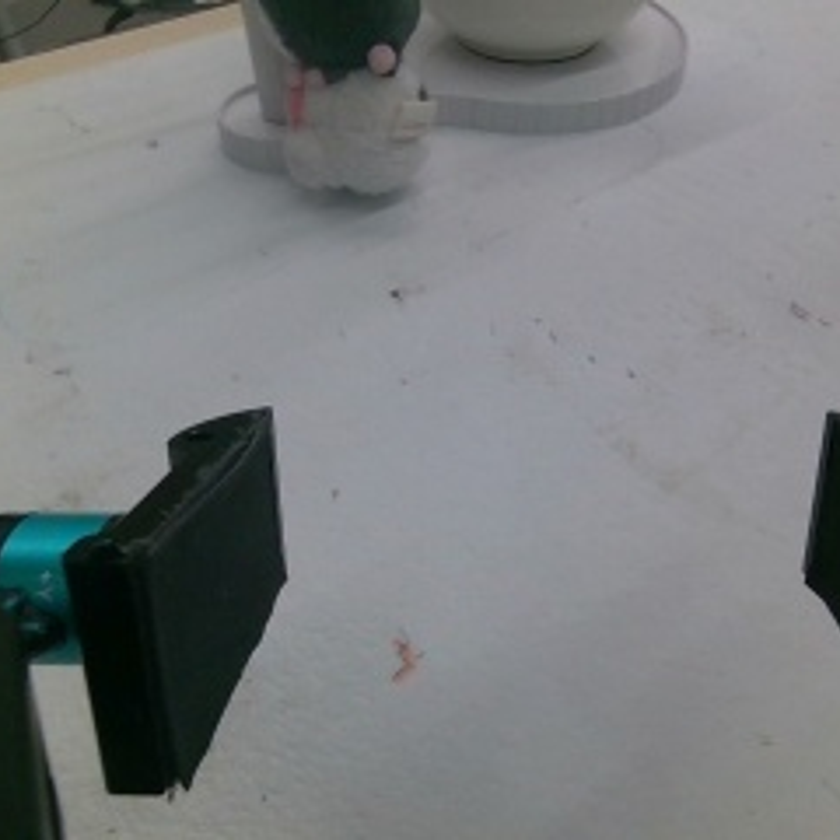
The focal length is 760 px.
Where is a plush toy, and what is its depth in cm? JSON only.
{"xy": [362, 113], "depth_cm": 27.9}
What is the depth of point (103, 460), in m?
0.223
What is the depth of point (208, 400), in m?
0.239
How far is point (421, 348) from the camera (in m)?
0.258
